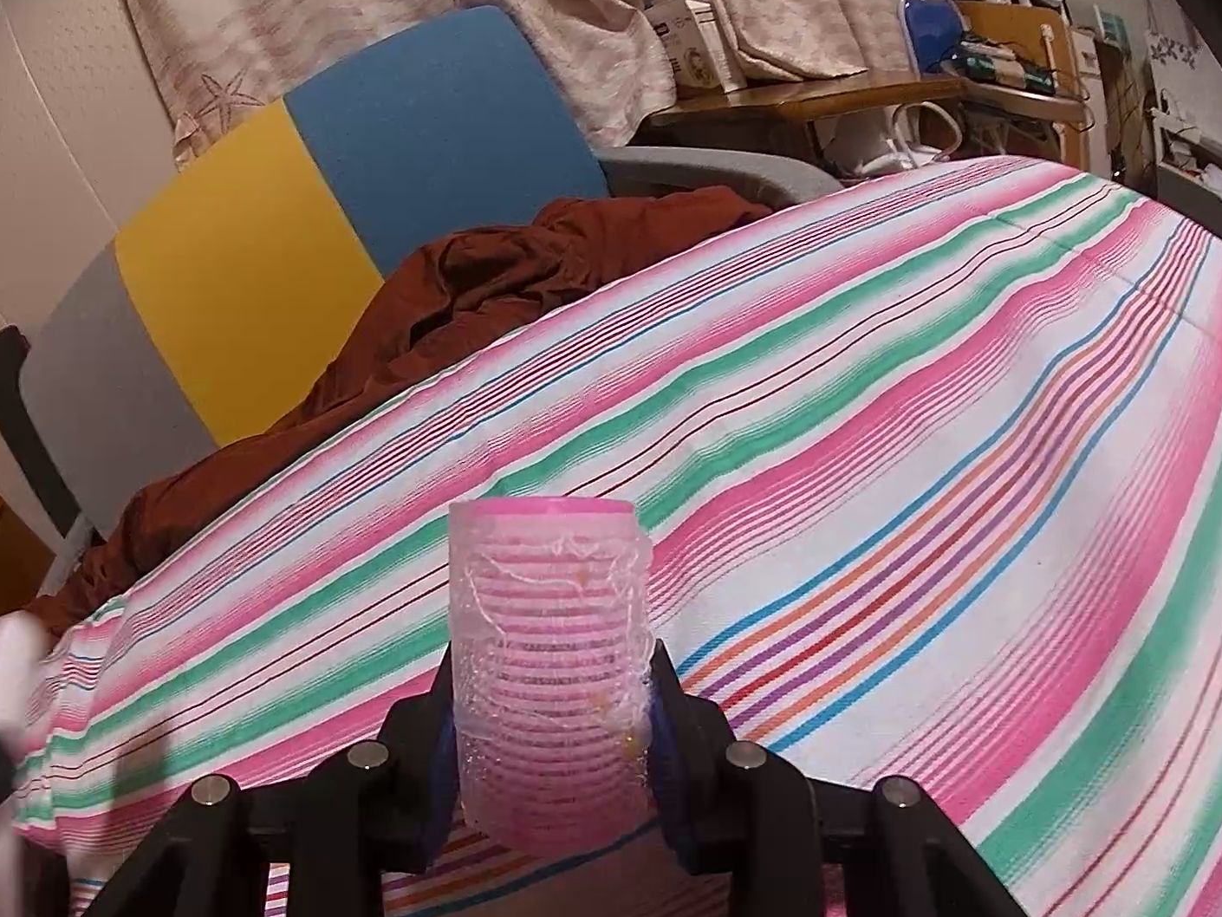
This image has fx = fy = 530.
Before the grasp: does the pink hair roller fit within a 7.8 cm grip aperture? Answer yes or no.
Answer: yes
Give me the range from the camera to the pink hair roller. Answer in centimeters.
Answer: The camera is 8.9 cm from the pink hair roller.
